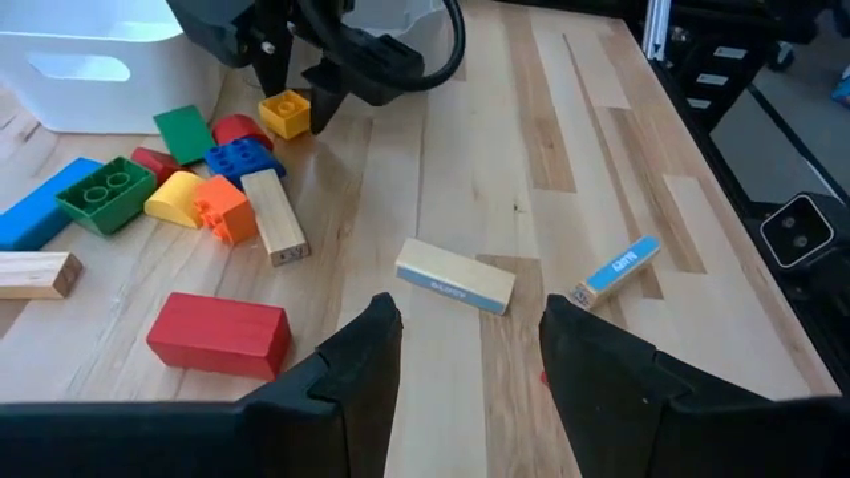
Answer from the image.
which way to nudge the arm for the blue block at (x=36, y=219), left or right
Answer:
Pretty sure it's left.
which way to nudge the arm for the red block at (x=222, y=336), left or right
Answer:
Pretty sure it's left.
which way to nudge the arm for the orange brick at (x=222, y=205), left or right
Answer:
Pretty sure it's left.
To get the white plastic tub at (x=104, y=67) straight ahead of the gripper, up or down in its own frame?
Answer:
Go up.
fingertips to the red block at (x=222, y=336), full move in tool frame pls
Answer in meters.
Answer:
Move 0.115 meters left, 0.062 meters down and 0.089 meters forward.
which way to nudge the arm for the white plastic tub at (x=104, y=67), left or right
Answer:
Pretty sure it's left.
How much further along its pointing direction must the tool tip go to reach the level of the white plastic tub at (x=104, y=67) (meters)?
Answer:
Approximately 0.229 meters.
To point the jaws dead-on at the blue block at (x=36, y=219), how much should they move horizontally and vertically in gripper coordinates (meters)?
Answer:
It's 0.251 meters left and 0.020 meters down.
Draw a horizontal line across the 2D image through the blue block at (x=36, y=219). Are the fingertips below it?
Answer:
Yes.
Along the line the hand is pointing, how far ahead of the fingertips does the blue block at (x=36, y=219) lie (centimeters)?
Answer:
About 15.2 centimeters along the axis.
